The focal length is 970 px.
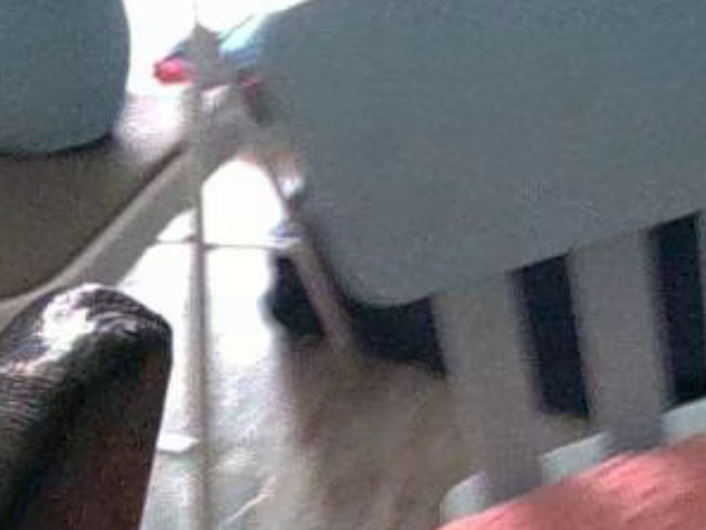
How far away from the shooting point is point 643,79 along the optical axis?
0.53 metres

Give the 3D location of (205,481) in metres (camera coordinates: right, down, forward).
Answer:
(-0.130, 0.192, 0.866)

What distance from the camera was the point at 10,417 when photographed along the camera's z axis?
7.5 centimetres

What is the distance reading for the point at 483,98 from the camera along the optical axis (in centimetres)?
51.5

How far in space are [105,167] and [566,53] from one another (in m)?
0.47

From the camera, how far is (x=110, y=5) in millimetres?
859

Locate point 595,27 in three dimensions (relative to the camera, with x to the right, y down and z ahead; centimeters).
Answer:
(12.9, -12.7, 51.3)

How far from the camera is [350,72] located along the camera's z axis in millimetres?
497

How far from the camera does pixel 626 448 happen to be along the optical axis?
2.044 feet

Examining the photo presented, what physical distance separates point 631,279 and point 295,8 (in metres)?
0.26

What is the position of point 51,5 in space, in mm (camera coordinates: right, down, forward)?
(-252, -217, 839)

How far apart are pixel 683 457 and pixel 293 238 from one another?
64.9 cm

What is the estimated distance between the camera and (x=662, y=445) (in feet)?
2.01

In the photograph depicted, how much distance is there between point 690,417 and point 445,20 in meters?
0.32

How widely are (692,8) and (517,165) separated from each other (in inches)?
5.01

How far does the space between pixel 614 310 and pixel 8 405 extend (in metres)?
0.55

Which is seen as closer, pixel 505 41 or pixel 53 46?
pixel 505 41

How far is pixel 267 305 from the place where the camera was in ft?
4.03

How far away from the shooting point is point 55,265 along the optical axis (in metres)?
0.75

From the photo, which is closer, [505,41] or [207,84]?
[505,41]
